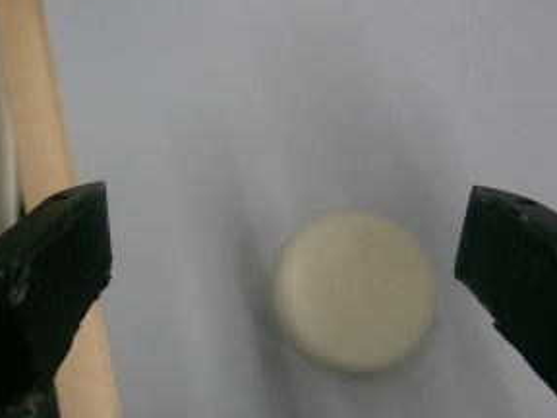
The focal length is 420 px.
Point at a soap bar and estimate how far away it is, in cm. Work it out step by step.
Position in the image: (354, 291)
Edge pixels: (273, 292), (436, 292)
Apparent size = 436 − 273 = 163 px
Actual size ≈ 6.5 cm
Depth = focal length × actual size / apparent size = 420 × 6.5 / 163 = 16.7 cm
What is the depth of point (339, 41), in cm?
23.2
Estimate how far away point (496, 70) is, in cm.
23.0
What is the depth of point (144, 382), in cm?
18.9
